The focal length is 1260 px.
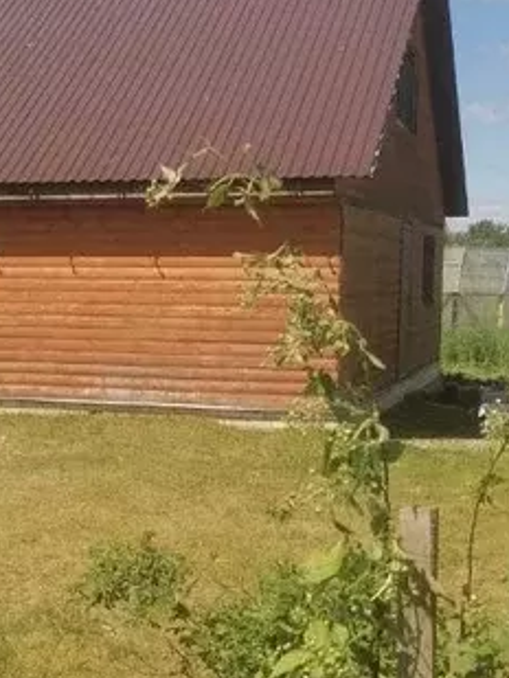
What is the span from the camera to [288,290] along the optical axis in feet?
9.03

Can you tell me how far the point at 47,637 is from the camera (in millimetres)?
7406

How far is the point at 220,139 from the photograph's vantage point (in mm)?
15384

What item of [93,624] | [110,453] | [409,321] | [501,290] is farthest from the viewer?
[501,290]

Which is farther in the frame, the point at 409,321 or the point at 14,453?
the point at 409,321

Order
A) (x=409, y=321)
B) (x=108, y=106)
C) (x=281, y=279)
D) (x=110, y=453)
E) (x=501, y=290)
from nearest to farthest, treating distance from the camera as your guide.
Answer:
(x=281, y=279) → (x=110, y=453) → (x=108, y=106) → (x=409, y=321) → (x=501, y=290)

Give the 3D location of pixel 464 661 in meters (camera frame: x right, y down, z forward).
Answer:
(0.51, 0.79, 3.07)

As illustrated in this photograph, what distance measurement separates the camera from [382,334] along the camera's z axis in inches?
695

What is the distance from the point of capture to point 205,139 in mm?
15513

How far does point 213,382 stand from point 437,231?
8.15 meters

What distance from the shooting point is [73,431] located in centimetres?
1466

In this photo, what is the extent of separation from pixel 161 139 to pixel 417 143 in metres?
5.51

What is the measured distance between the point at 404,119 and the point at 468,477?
7217 mm

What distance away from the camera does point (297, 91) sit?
15775mm

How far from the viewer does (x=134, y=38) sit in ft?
58.8

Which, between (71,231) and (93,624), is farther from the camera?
(71,231)

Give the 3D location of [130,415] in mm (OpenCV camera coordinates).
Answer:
(-1541, 952, 15517)

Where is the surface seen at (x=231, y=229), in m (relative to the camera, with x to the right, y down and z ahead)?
(-0.28, -1.29, 15.00)

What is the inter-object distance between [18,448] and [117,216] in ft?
10.9

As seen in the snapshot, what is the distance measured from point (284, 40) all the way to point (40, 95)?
3329mm

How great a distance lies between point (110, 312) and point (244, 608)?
32.9 ft

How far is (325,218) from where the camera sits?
1471cm

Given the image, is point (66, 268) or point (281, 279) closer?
point (281, 279)
